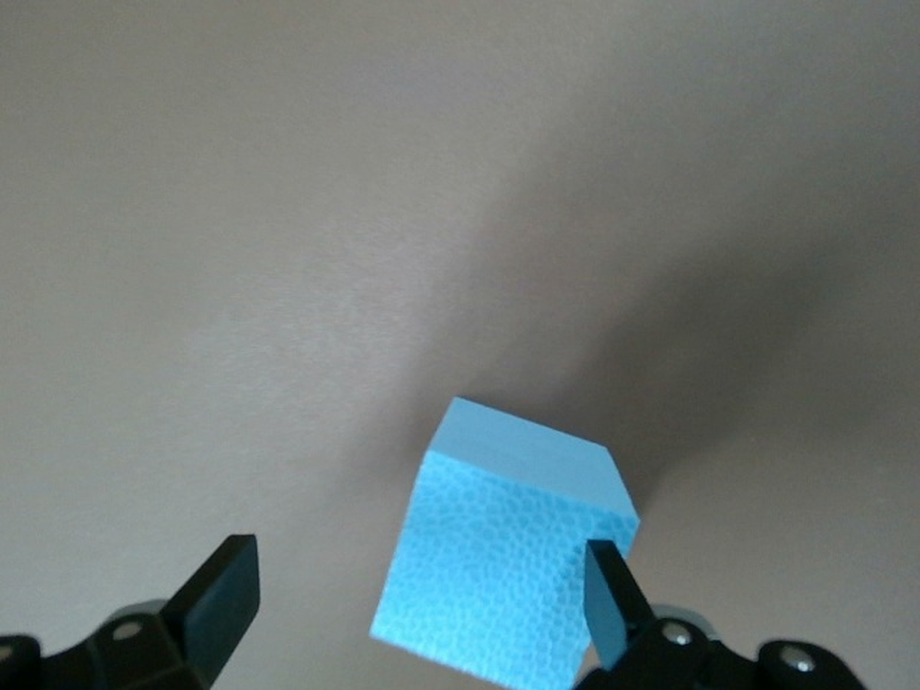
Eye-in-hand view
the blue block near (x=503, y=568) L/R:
right
